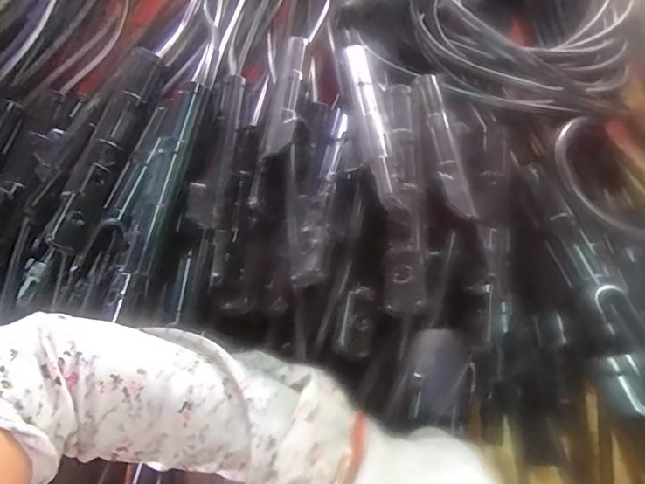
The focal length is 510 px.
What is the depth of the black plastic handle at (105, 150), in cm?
40.7
